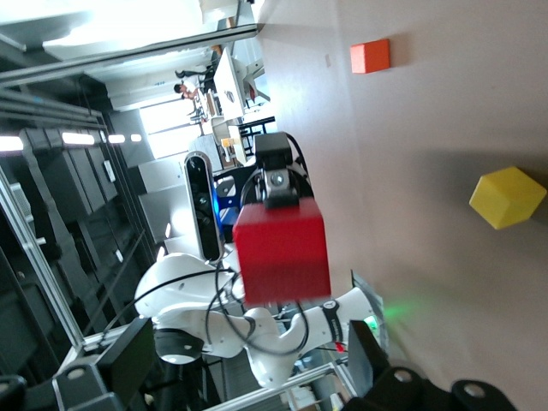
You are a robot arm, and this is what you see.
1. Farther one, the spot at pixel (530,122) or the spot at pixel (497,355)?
the spot at pixel (497,355)
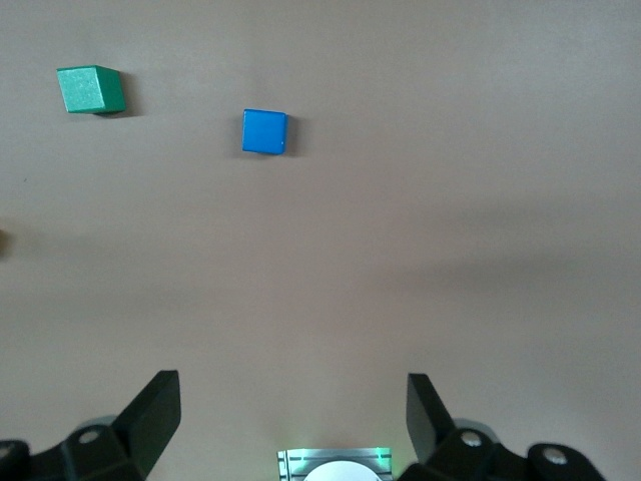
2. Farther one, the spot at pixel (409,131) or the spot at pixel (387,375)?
the spot at pixel (387,375)
